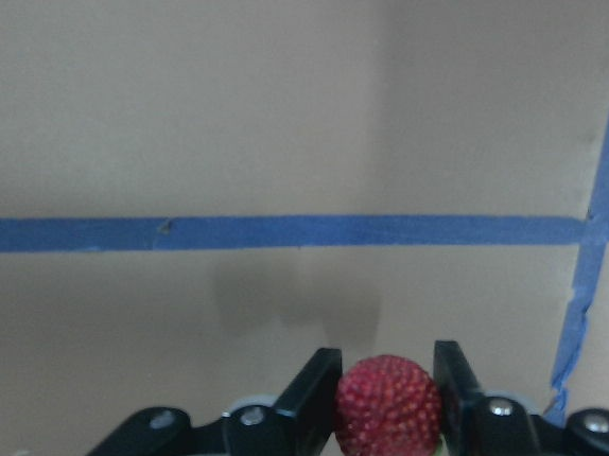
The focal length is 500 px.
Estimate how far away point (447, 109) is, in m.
0.143
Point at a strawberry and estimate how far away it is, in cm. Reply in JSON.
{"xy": [387, 400], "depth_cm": 12.4}
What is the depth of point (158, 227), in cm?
14.0
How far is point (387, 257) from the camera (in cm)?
15.5
